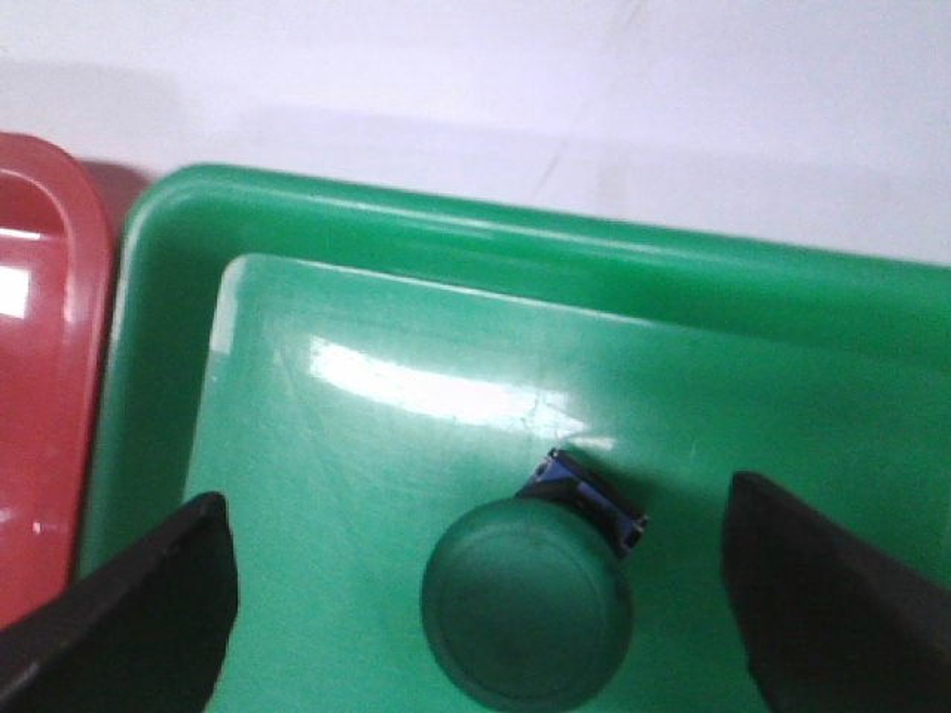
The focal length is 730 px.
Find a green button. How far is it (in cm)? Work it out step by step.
Location: (526, 594)
Endpoints: (422, 605), (630, 605)
Size in pixels = 630 - 422 = 208 px
True size ≈ 3.7 cm
Distance from the camera = focal length × true size / size in pixels = 730 × 3.7 / 208 = 13.0 cm
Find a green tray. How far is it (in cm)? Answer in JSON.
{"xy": [685, 357], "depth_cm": 20.1}
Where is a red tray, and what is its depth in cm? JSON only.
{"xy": [40, 285], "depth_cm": 24.7}
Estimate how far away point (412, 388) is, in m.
0.217
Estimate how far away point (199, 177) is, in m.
0.206
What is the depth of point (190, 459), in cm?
23.0
